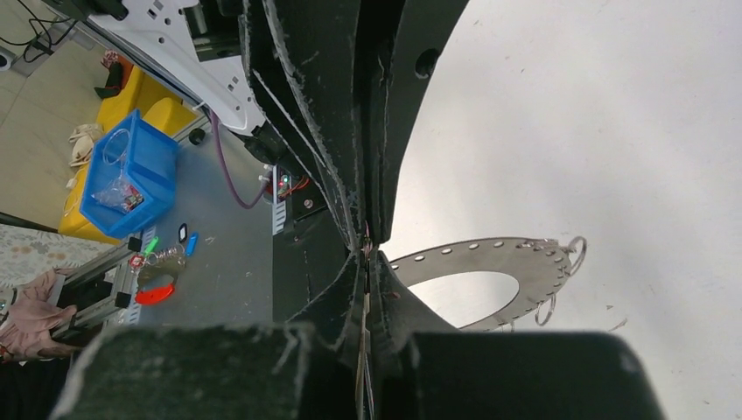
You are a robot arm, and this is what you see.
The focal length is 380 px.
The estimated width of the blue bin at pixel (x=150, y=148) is 245 millimetres.
